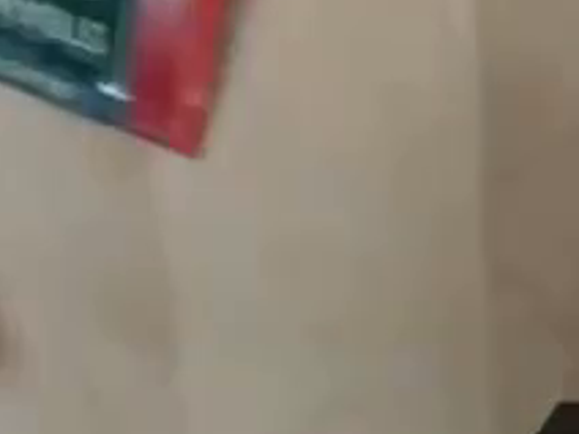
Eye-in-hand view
In camera coordinates, the point at (x=233, y=42) has a depth of 10.8 cm.
Between the point at (x=20, y=405) and the point at (x=462, y=410), the nearer to the camera turns out to be the point at (x=462, y=410).
A straight line from the point at (x=441, y=304) to the point at (x=462, y=410) would be 1.3 cm long.
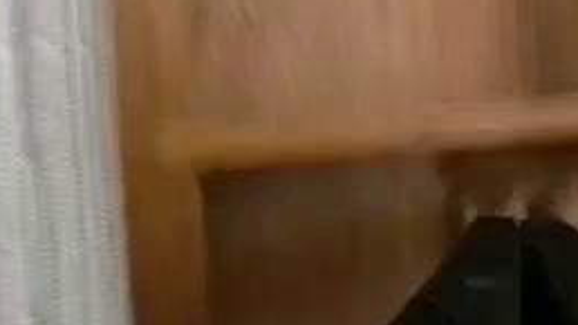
In camera coordinates, the point at (x=314, y=252) has a depth of 12.2 cm.
A straight line from the point at (x=113, y=173) to the point at (x=86, y=256) would be 1.3 cm long.
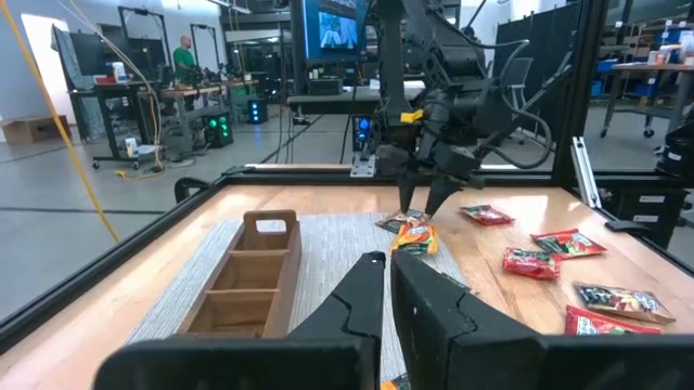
In camera coordinates, the point at (x=30, y=212) has a depth of 287.7 cm.
A straight line from the point at (x=409, y=312) to the point at (x=208, y=142) would be 490.9 cm long.
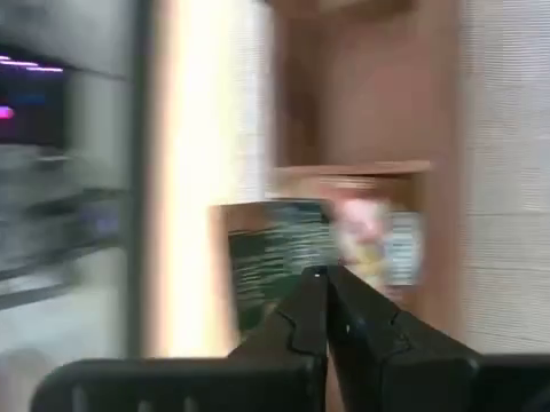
In camera coordinates, the point at (x=502, y=213) has a depth of 15.7 cm.
A straight line from the point at (x=206, y=54) to the point at (x=542, y=132) would be 20.6 cm long.
